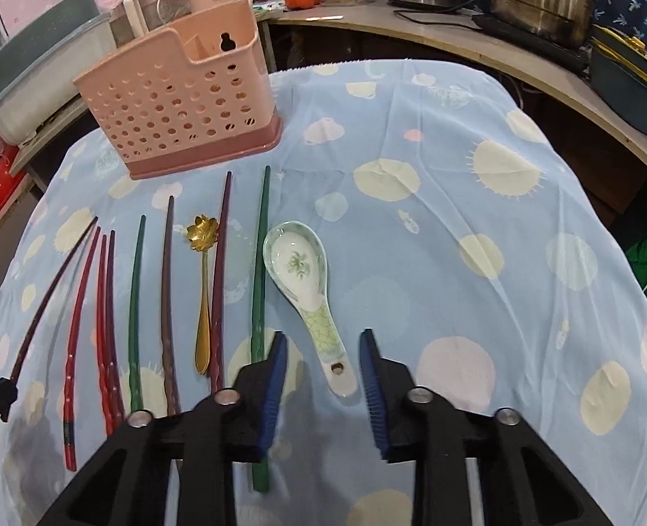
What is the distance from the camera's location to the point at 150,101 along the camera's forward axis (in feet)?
0.676

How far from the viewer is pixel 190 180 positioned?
262mm

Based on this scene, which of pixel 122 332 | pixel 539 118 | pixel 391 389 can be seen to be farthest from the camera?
pixel 539 118

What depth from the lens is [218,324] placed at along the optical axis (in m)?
0.174

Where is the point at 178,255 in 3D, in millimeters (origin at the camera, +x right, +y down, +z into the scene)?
(-113, -6, 211)

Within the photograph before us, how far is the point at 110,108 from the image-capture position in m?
0.204

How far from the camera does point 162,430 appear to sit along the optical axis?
6.5cm

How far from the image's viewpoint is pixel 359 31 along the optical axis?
0.541 meters

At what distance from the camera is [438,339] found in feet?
0.503

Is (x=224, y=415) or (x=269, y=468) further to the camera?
(x=269, y=468)

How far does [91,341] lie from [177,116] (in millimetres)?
209

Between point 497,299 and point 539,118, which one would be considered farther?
point 539,118

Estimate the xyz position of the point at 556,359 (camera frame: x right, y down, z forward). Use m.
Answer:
(0.140, 0.057, 0.130)

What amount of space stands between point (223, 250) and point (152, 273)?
0.211 feet

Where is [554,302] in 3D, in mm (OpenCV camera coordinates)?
(150, 25, 148)

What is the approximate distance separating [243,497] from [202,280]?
14.4 cm

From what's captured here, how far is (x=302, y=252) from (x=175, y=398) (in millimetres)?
124

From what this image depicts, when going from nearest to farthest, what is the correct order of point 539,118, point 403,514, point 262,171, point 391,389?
point 391,389, point 403,514, point 262,171, point 539,118

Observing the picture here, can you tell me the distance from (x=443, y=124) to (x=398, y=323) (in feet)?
0.665

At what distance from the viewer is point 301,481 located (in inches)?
4.76

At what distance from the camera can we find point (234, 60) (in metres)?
0.190

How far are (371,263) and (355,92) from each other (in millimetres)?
216

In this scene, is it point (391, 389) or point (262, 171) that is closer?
point (391, 389)
